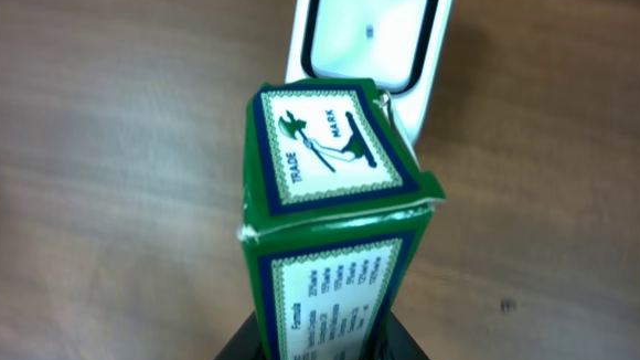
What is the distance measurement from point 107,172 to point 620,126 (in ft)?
1.324

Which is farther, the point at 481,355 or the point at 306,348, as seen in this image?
the point at 481,355

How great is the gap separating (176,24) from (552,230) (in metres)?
0.341

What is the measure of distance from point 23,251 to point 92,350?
0.328ft

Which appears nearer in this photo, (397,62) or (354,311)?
(354,311)

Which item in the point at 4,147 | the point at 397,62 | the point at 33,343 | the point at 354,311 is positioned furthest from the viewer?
the point at 4,147

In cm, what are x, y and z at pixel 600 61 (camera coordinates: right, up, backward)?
(21.6, 9.1, -27.1)

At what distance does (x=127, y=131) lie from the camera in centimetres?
29.6

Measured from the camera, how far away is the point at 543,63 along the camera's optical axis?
27.4 centimetres

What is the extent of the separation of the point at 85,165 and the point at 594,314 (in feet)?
1.344

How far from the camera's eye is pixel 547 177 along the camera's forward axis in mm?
265

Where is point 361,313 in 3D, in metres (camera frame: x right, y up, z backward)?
(0.007, -0.024, -0.063)

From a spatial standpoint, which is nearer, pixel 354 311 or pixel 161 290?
pixel 354 311

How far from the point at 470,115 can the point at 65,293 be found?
351 millimetres

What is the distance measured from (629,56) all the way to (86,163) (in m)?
0.438

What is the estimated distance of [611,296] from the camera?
253 mm

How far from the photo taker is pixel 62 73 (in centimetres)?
30.7

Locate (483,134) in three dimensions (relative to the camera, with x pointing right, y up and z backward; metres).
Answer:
(0.126, 0.035, -0.273)

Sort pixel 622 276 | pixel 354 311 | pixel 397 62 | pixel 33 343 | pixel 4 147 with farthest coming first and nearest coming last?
pixel 4 147 → pixel 33 343 → pixel 622 276 → pixel 397 62 → pixel 354 311

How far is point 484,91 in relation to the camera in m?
0.276

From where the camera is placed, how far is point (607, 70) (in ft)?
0.885

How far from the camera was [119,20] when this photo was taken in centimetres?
30.8

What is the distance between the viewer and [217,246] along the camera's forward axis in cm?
28.0
